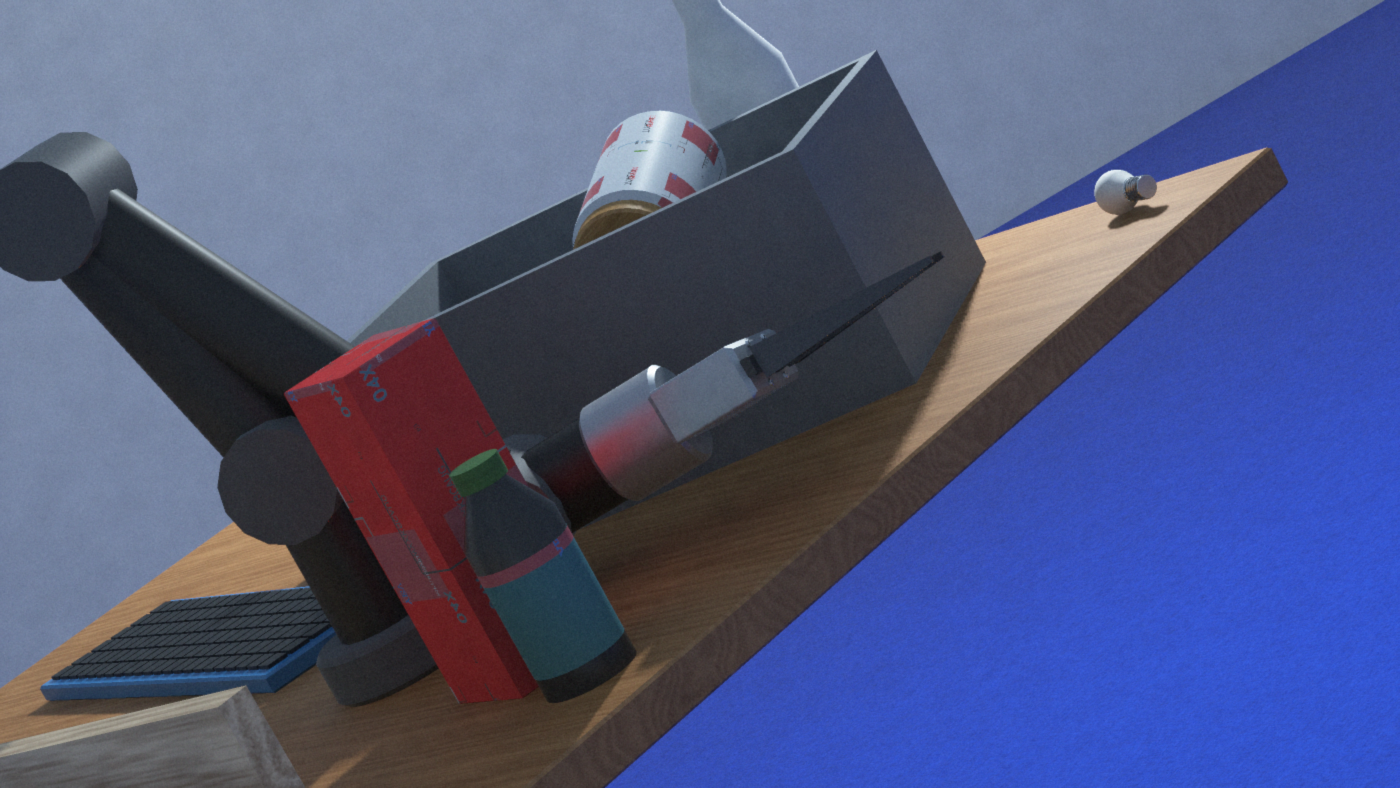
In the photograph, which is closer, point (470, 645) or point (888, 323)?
point (470, 645)

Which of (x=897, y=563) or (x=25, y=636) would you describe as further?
(x=25, y=636)

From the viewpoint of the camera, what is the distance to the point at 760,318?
2.172 meters

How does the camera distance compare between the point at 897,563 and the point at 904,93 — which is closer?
the point at 897,563

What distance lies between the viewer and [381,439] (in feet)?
6.211

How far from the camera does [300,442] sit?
6.740 feet

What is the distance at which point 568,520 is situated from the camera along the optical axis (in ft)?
6.777

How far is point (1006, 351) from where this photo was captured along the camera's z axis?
2.118 m

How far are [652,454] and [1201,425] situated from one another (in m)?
2.298

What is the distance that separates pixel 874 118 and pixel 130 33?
3497 mm

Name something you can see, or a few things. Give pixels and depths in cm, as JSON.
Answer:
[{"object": "box", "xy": [408, 495], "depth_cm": 189.8}, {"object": "bulb", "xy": [1123, 191], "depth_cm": 229.5}]

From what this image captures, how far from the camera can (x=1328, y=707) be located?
317.1cm

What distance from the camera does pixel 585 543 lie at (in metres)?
2.208

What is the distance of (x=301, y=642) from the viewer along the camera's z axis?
227.7 cm

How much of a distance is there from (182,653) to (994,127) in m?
3.726

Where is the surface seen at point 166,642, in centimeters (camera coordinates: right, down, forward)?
(-39.6, 18.4, 251.3)

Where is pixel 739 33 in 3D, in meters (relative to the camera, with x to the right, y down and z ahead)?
(0.029, -0.261, 2.455)

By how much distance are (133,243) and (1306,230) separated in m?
3.088
